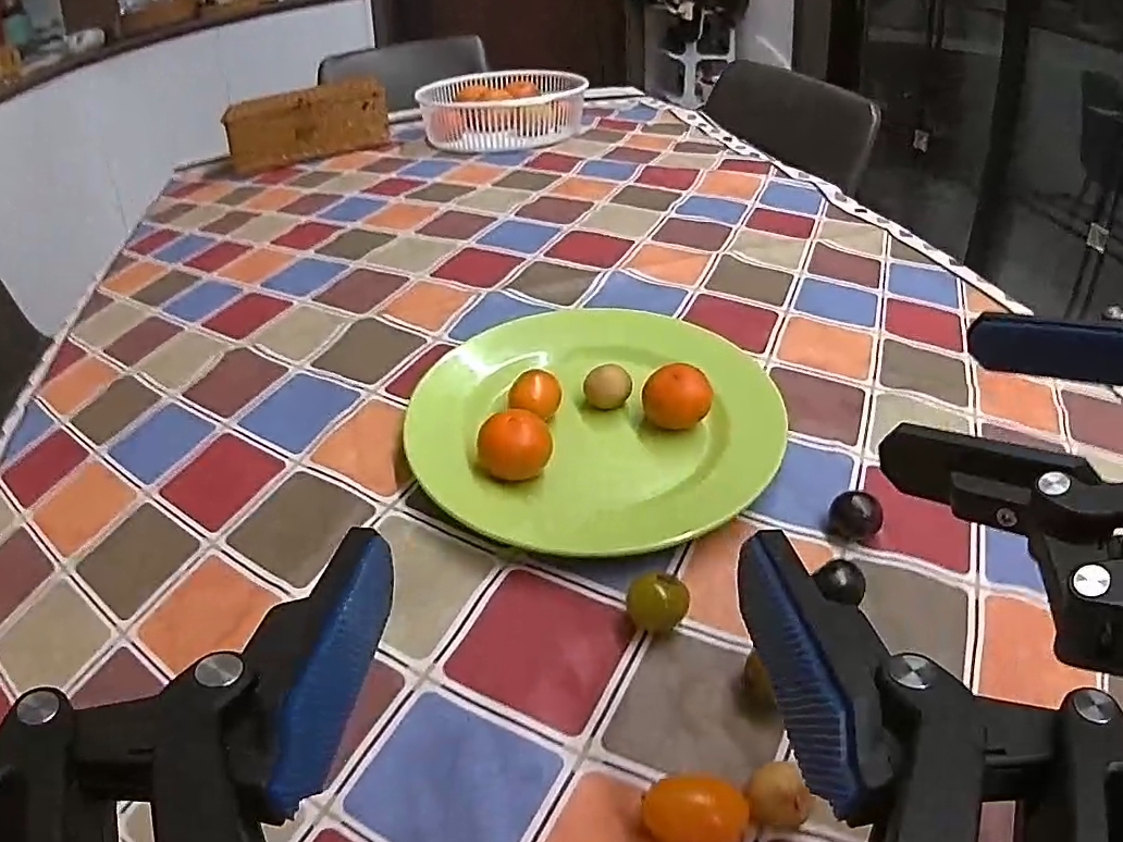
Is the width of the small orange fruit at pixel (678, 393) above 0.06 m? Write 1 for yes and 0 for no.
0
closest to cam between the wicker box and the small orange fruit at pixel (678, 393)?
small orange fruit
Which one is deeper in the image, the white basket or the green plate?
white basket
